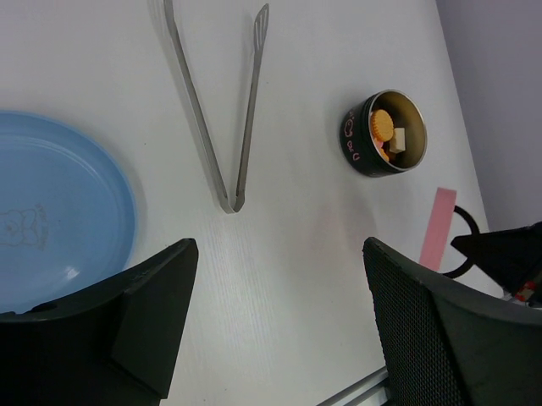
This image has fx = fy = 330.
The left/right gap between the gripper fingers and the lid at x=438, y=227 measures 17.2cm right.
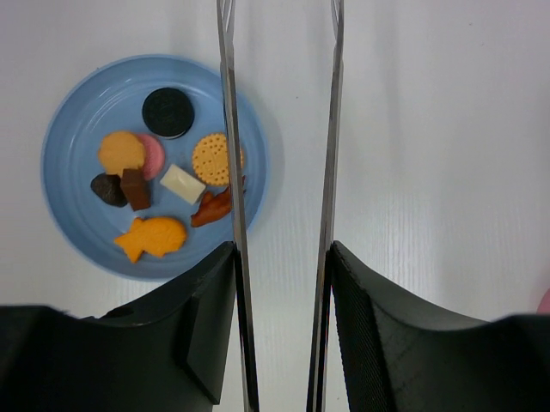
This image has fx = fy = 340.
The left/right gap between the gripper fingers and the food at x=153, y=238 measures 11.3cm left.
